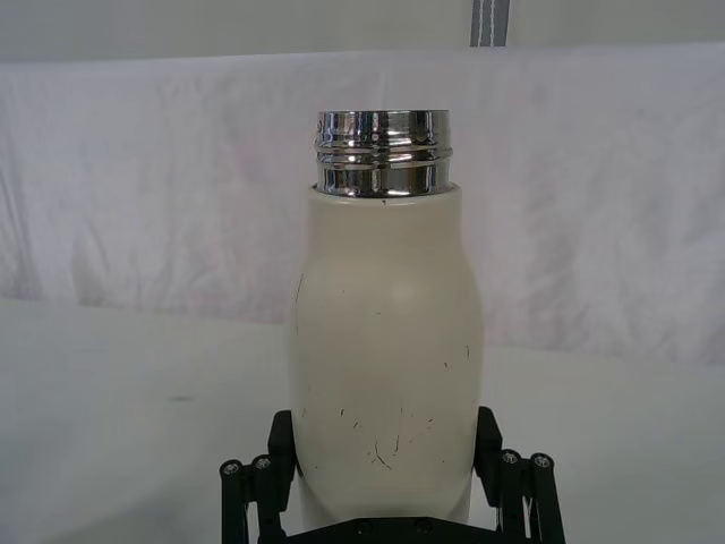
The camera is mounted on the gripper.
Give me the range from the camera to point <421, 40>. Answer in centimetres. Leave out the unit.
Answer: 68.8
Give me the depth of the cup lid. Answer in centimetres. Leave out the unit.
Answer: No cup lid visible.
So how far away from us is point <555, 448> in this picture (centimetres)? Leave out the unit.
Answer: 33.3
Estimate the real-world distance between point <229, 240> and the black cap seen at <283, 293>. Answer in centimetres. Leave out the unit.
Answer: Not in view.
